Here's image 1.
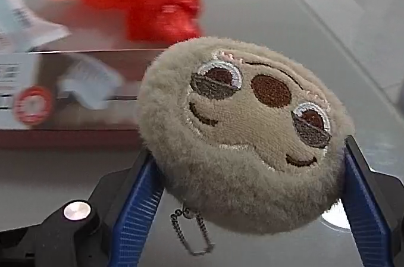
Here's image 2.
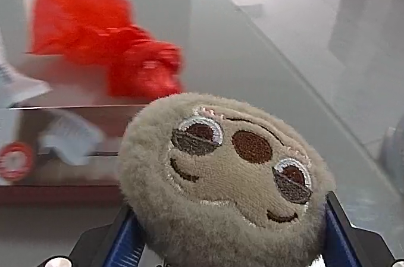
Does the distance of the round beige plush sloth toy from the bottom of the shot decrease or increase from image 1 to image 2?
decrease
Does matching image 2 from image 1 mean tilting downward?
no
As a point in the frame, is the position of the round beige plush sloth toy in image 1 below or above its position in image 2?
above
